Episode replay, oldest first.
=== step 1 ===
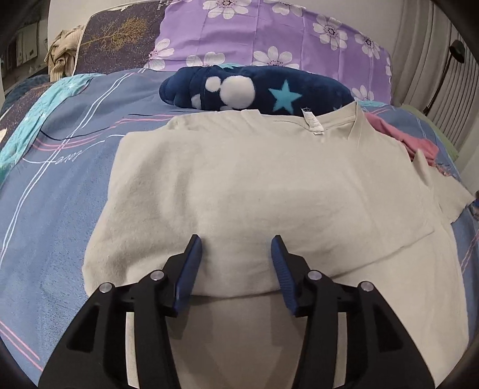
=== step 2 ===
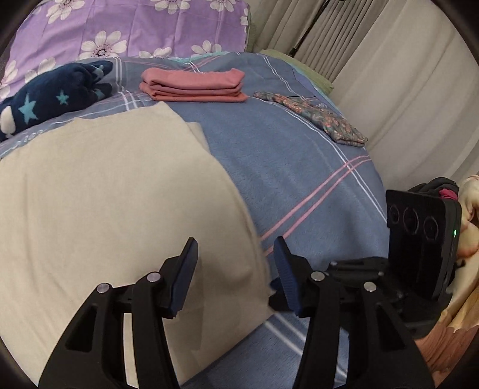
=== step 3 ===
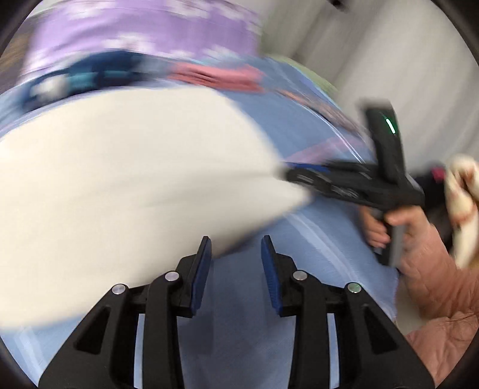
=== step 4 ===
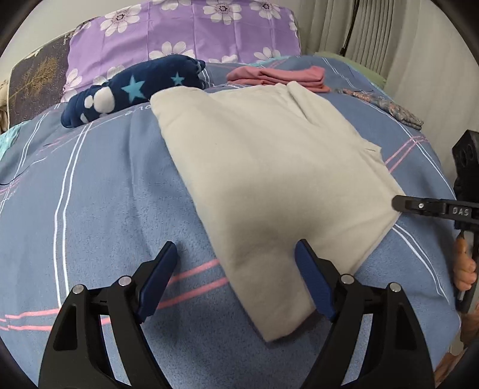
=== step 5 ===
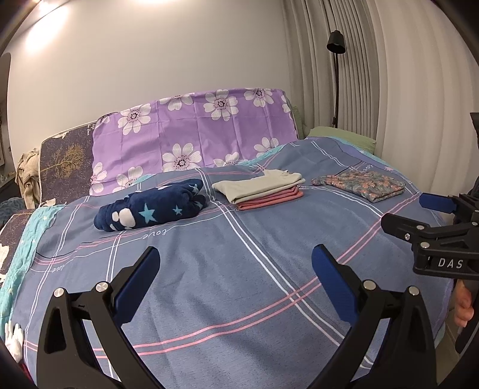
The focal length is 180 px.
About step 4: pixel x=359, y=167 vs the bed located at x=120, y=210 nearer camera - the bed located at x=120, y=210
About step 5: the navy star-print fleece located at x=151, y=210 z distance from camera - 45 cm
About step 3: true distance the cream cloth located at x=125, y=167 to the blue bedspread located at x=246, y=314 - 17 cm
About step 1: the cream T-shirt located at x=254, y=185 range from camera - 15 cm
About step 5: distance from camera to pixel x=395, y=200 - 39 cm
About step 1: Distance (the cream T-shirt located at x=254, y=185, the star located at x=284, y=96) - 19 cm
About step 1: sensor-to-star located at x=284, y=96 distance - 25 cm
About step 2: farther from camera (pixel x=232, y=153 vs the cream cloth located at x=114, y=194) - pixel x=232, y=153
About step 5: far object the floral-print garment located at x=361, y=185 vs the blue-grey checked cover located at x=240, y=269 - the floral-print garment
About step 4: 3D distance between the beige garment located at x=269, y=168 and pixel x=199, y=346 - 14 cm
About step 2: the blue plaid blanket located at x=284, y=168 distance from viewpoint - 24 cm
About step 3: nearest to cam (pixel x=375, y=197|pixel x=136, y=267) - pixel x=136, y=267
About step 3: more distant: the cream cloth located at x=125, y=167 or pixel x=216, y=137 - pixel x=216, y=137
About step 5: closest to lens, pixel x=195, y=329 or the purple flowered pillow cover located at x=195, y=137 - pixel x=195, y=329
